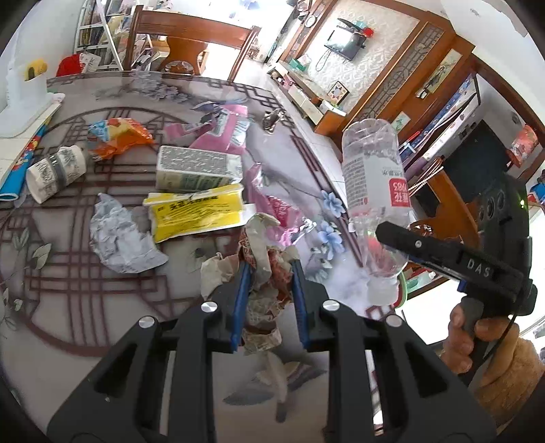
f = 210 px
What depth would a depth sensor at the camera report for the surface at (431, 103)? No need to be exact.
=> 5 feet
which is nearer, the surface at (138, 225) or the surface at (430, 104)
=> the surface at (138, 225)
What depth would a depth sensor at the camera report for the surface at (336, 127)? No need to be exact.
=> 8 feet
